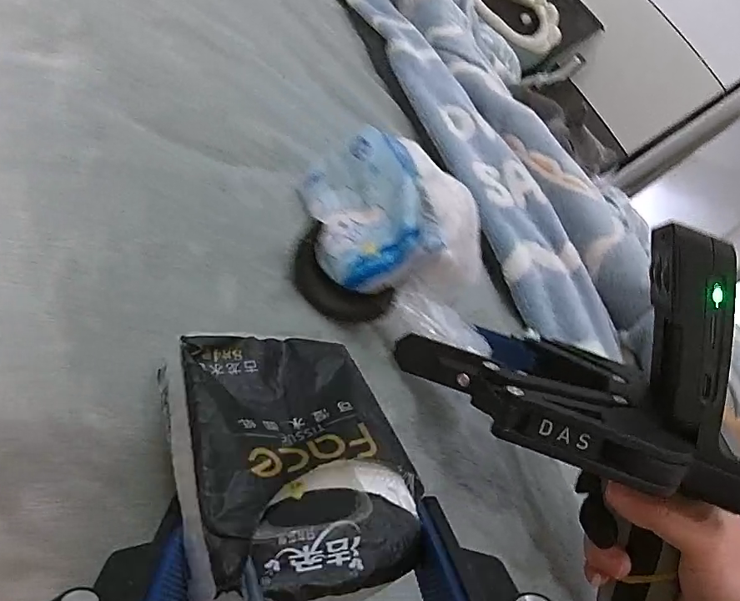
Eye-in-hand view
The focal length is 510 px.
**Question:** Give me the depth of pixel column 152, row 125.
A: 5.9 inches
B: 8.6 inches
**Answer:** B

**Question:** How far into the scene is pixel column 670, row 146, counting from the camera?
A: 305.2 inches
B: 119.2 inches
C: 74.5 inches
D: 190.7 inches
**Answer:** C

**Question:** need distance pixel column 671, row 582 to pixel column 670, row 146
A: 41.8 inches
B: 20.0 inches
C: 9.6 inches
D: 87.5 inches
**Answer:** D

